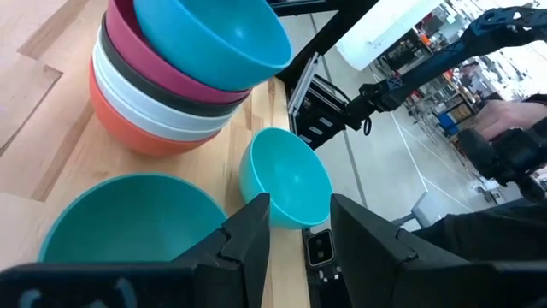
Compare the red-pink bowl located at (143, 59) and the turquoise bowl located at (145, 215): which one is closer to the gripper's fingertips?
Answer:
The red-pink bowl.
Which is positioned closer to the gripper's fingertips, the white bowl located at (160, 129) or the blue bowl located at (223, 26)?
Answer:
The white bowl.
